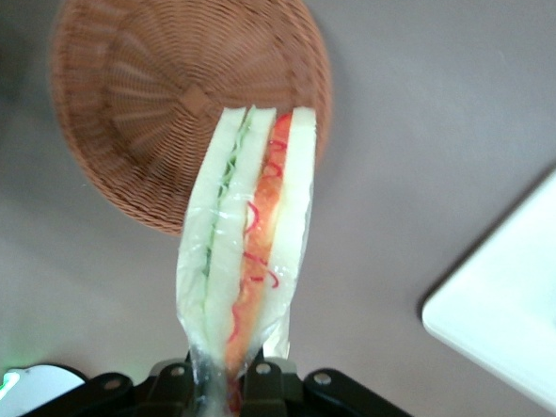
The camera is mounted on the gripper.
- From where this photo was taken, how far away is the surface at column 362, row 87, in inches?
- About 15.5 in.
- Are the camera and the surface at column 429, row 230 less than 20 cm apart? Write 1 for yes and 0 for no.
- 0
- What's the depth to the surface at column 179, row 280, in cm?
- About 13.1 cm.
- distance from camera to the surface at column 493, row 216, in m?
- About 0.424 m.
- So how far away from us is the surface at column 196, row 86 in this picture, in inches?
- About 16.0 in.
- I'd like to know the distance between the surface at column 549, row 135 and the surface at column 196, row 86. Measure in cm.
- About 38.4 cm.
